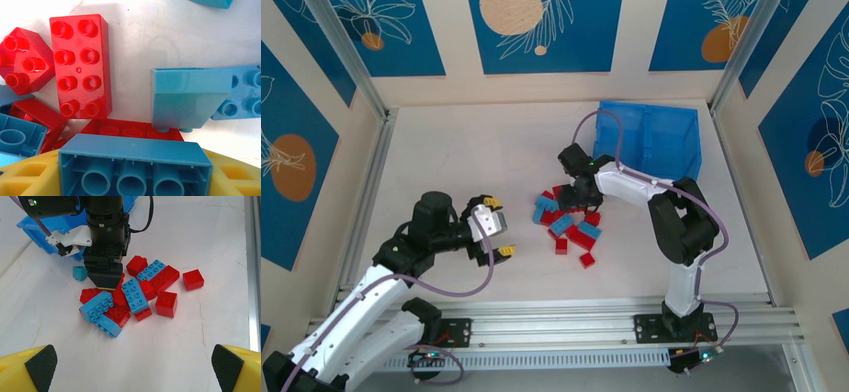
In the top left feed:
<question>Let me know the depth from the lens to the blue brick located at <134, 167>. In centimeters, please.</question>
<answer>Somewhere near 6.9 cm.</answer>
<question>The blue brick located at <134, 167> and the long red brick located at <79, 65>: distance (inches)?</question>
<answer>Around 2.6 in.</answer>
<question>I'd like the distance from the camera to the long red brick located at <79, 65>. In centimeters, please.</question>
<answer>Estimated at 9.8 cm.</answer>
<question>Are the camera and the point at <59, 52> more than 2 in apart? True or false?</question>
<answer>True</answer>
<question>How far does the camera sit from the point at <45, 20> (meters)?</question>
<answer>Close to 0.113 m.</answer>
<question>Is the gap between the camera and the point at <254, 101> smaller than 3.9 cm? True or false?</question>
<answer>False</answer>
